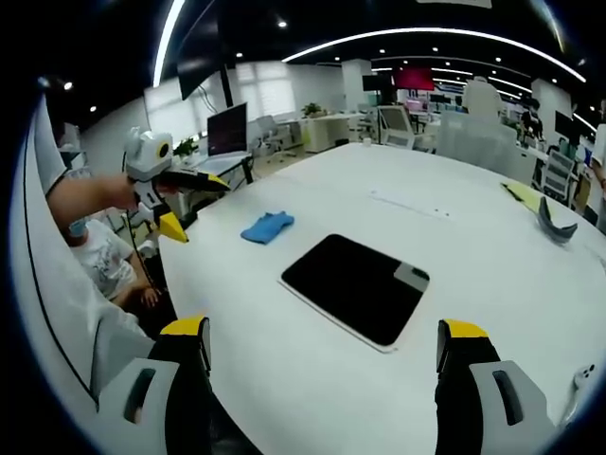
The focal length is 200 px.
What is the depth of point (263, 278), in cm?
36.1
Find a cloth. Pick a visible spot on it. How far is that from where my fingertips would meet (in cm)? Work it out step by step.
Where the fingertips would meet: at (331, 312), depth ≈ 12.8 cm
Cloth: at (267, 227), depth ≈ 47.8 cm
Ahead = object depth - fingertip depth = 47.8 - 12.8 = 35.0 cm
Right of the fingertips ≈ -12.6 cm
Down from the fingertips ≈ -6.6 cm
Distance = sqrt(ahead^2 + right^2 + down^2) = sqrt(35.0^2 + (-12.6)^2 + (-6.6)^2) = 37.8 cm
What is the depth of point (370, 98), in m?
3.613
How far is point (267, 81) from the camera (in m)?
3.984
